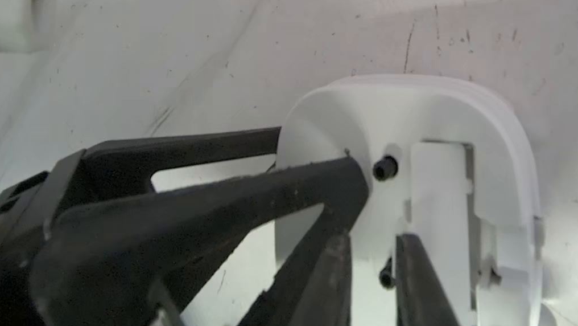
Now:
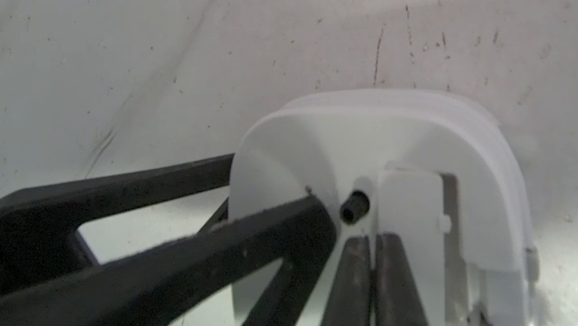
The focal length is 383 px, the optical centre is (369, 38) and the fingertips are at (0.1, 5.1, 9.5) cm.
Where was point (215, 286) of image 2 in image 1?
[272, 216]
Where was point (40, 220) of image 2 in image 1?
[125, 164]
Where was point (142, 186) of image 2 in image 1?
[205, 145]
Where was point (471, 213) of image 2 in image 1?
[485, 175]
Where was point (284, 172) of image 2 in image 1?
[324, 139]
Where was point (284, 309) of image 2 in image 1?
[324, 247]
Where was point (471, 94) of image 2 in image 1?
[491, 84]
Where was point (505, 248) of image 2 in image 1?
[513, 206]
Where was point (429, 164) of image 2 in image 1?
[451, 135]
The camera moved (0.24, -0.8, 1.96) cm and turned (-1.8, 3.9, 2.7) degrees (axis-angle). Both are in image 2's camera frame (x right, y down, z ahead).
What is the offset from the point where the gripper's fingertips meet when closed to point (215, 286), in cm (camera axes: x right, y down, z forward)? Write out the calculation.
Match in image 1: (272, 216)
Lens distortion: small
With the camera's turn undone = (272, 216) rotated by (1.8, -3.9, -2.7) degrees = (254, 210)
Shift in y = 210 − 286 = -76 px
Pixels from centre = 210 − 38 = 172 px
Depth = (focal length × move down − pixels from centre × move ahead) ÷ shift = (383 × (-0.8) − 172 × 1.96) ÷ (-76) = (-306.4 − 337.12) ÷ (-76) = -643.52 ÷ (-76) = 8.5 cm
Right of the camera ≈ -3.4 cm
Down from the camera ≈ 5.1 cm
Offset = (right, down, depth) − fingertips = (-3.4, 5.1, 8.5) − (0.1, 5.1, 9.5) = (-3.5, 0.0, -1.0) cm
Between the fingers? maybe
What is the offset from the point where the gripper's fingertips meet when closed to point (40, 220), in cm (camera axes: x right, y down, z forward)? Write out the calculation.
Match in image 1: (125, 164)
Lens distortion: small
With the camera's turn undone = (125, 164) rotated by (1.8, -3.9, -2.7) degrees = (96, 169)
Shift in x = 96 − 40 = 56 px
Pixels from centre = 96 − 369 = -273 px
Depth = (focal length × move right − pixels from centre × move ahead) ÷ shift = (383 × 0.24 − (-273) × 1.96) ÷ 56 = (91.92 − (-535.08)) ÷ 56 = 627 ÷ 56 = 11.2 cm
Right of the camera ≈ -9.7 cm
Down from the camera ≈ 5.0 cm
Offset = (right, down, depth) − fingertips = (-9.7, 5.0, 11.2) − (0.1, 5.1, 9.5) = (-9.8, -0.1, 1.7) cm
Between the fingers? no
